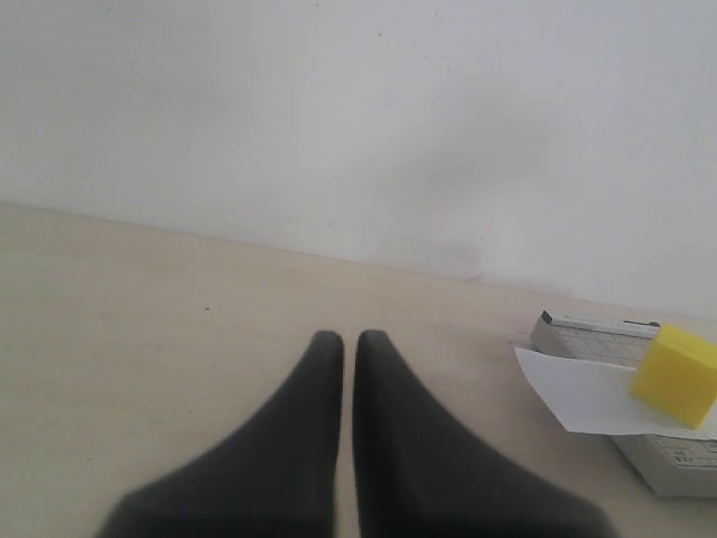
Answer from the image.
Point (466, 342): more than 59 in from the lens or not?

no

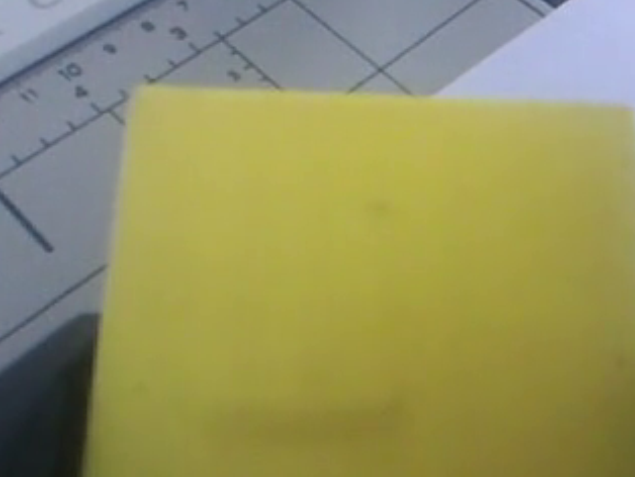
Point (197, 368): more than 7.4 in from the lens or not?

no

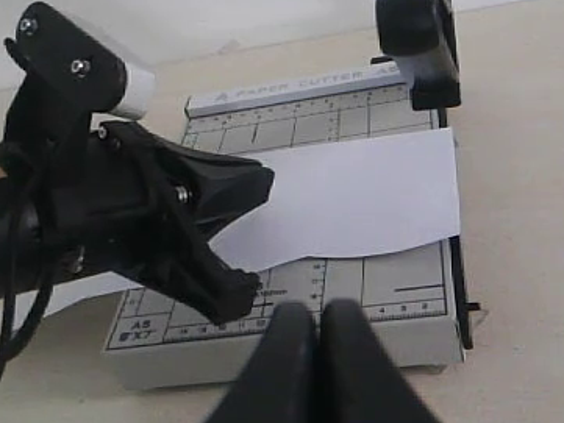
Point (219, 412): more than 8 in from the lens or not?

no

